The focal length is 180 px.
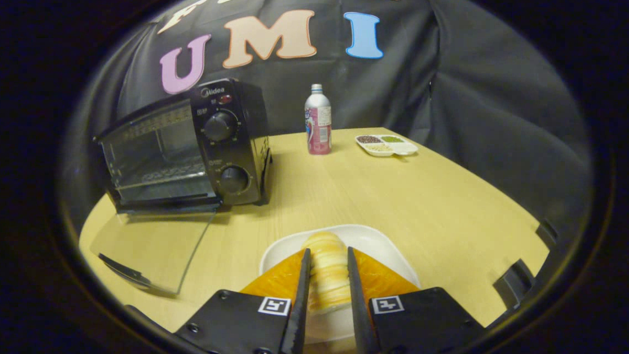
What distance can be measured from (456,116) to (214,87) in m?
0.851

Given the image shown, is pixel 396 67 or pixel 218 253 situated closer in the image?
pixel 218 253

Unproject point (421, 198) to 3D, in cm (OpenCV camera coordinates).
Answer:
(17.4, 3.9, 25.5)

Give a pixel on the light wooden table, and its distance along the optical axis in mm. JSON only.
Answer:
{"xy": [442, 197], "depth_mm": 248}

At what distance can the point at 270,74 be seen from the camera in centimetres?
54.1

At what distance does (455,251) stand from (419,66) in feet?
2.782

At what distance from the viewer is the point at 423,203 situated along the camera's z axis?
0.800 feet

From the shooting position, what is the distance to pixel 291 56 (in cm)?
50.8

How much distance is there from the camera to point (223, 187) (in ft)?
0.701

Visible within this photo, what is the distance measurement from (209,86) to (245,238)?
0.213m

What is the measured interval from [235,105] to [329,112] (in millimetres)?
286

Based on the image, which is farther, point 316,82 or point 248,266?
point 316,82

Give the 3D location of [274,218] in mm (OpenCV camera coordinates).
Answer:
(-56, 66, 241)

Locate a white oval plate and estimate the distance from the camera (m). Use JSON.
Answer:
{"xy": [384, 240], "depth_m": 0.173}

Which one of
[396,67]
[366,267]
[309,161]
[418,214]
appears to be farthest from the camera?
[396,67]

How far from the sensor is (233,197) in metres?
0.233

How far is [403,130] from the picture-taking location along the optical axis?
74.6 centimetres

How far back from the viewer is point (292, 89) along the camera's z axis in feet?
1.921

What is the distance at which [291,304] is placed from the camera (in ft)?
0.203

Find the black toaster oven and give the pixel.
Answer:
(194, 142)
